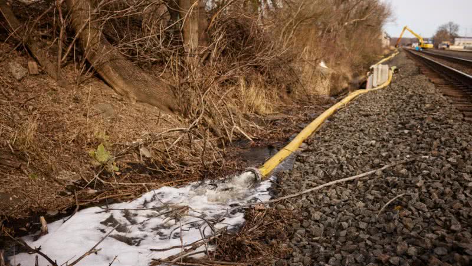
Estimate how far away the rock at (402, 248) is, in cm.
235.9
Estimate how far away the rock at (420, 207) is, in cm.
286.5
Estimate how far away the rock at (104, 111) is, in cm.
535.5
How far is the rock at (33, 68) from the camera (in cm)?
511.3
